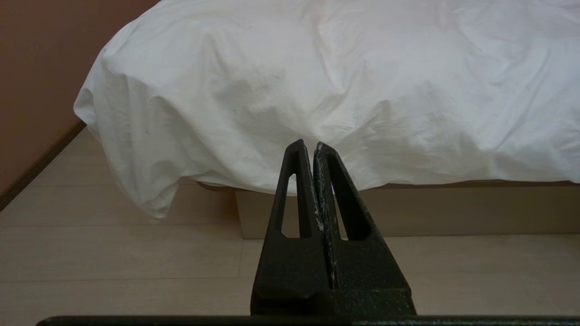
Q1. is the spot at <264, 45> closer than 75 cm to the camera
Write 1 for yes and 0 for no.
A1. 1

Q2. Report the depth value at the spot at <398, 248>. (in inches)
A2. 35.2 in

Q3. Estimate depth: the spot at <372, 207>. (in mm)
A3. 820 mm

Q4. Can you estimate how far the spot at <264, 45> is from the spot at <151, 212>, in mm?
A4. 468 mm

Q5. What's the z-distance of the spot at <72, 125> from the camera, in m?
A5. 1.360 m

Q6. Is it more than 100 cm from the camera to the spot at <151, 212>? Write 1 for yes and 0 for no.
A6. 0

